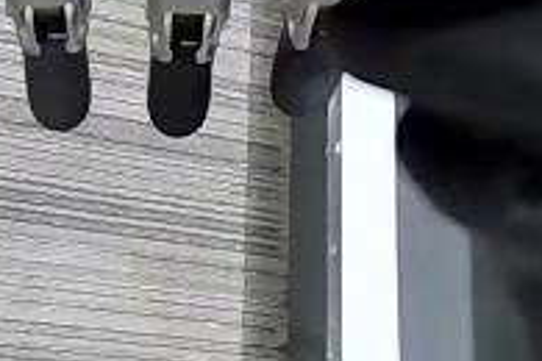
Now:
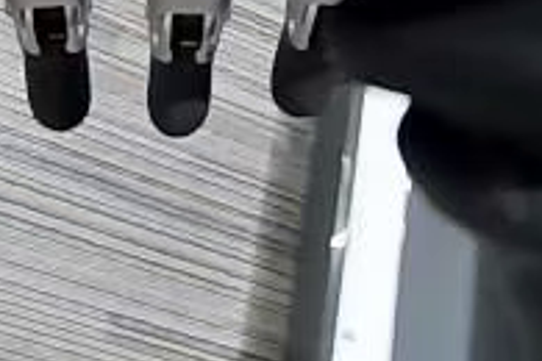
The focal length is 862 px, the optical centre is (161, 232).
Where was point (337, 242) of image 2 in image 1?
out of view
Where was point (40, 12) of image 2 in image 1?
on the gripper
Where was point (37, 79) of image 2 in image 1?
on the gripper
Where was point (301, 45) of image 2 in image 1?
on the gripper
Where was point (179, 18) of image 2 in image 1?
on the gripper
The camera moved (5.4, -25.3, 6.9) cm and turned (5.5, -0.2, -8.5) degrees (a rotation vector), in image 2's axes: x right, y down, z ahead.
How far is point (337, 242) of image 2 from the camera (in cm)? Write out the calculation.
Match in image 1: out of view, so can't triangulate
Depth ≈ 61.9 cm
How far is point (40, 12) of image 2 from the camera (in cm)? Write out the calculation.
Match in image 1: it moves with the camera, so can't triangulate
Depth ≈ 17.1 cm
